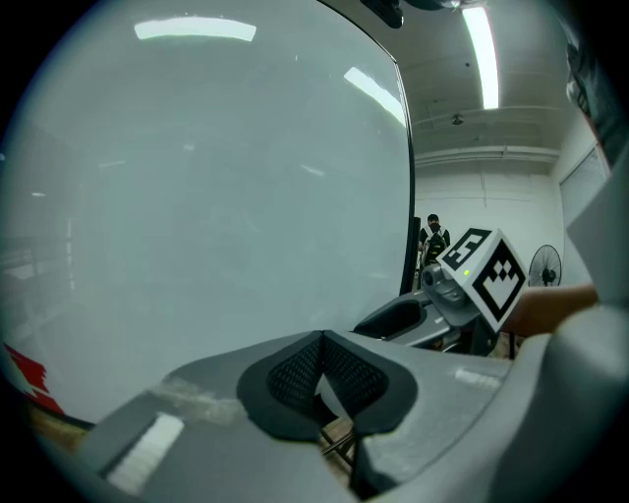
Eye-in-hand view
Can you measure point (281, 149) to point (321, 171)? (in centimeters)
4.8
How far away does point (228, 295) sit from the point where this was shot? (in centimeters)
10.9
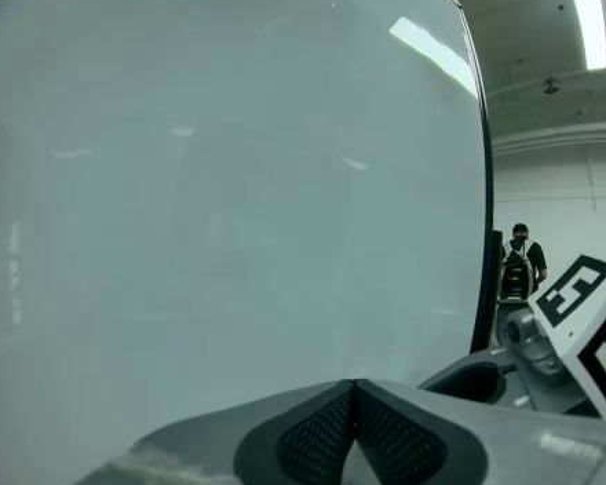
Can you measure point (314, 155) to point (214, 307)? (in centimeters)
11.1
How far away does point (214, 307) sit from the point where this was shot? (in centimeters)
11.0
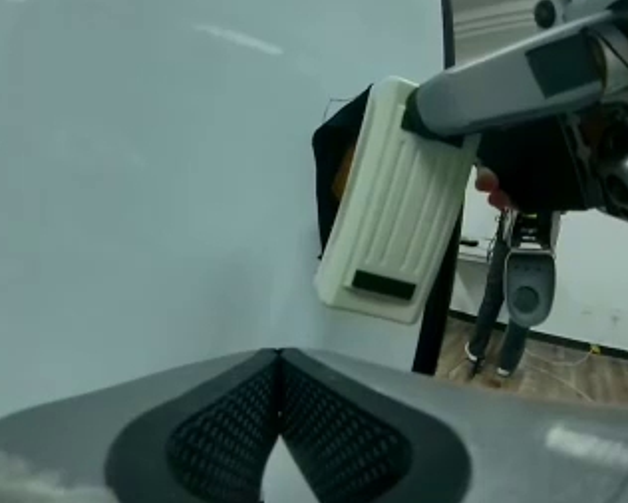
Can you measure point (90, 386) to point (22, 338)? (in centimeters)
3.8
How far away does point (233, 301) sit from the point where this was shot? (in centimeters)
15.9
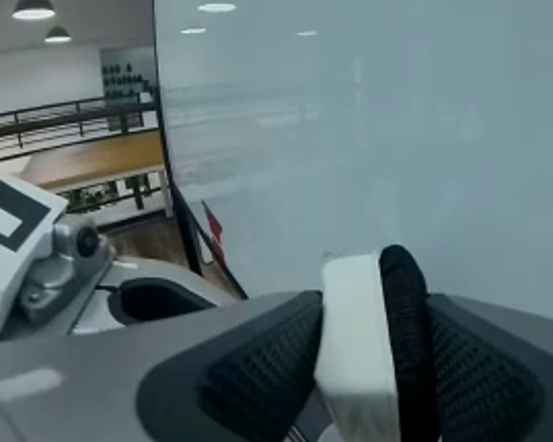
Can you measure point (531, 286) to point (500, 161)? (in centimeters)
5.3
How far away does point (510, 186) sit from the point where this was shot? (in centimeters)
9.0
